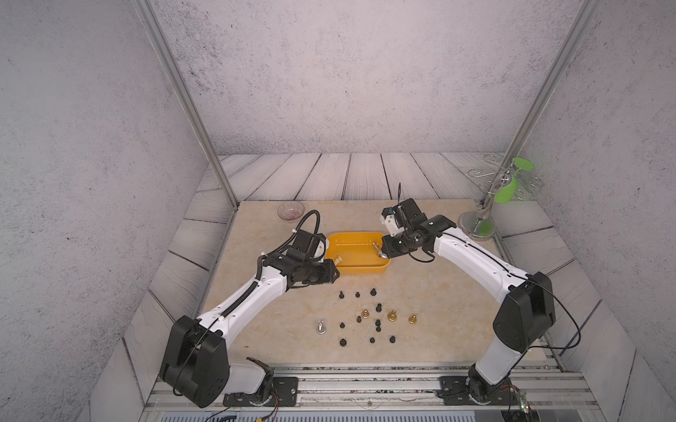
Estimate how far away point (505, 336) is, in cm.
49.3
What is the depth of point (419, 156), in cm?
109.8
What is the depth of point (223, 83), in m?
0.87
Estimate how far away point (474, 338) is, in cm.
84.6
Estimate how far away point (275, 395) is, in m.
0.73
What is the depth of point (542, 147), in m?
0.92
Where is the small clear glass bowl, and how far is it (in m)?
(290, 211), 1.183 m
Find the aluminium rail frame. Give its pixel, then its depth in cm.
(539, 392), 75.7 cm
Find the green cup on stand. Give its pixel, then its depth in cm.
(503, 196), 101.4 cm
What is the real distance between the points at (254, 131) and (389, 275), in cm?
74.4
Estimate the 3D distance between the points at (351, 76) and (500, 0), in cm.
44.2
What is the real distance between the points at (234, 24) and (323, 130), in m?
0.40
